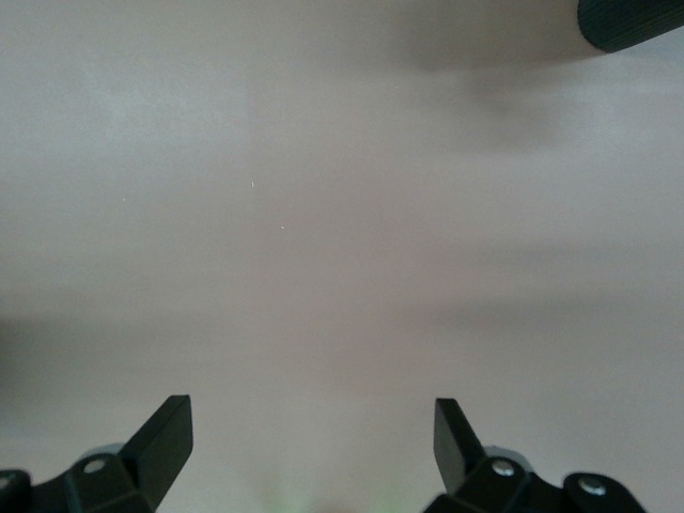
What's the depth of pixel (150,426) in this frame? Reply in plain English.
Maybe 125 millimetres.
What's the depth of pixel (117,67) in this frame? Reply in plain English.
Maybe 510 millimetres.
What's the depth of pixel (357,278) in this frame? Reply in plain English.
Maybe 569 millimetres.
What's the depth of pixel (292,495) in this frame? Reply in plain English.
Maybe 650 millimetres.
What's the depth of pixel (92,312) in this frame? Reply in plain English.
Maybe 584 millimetres.
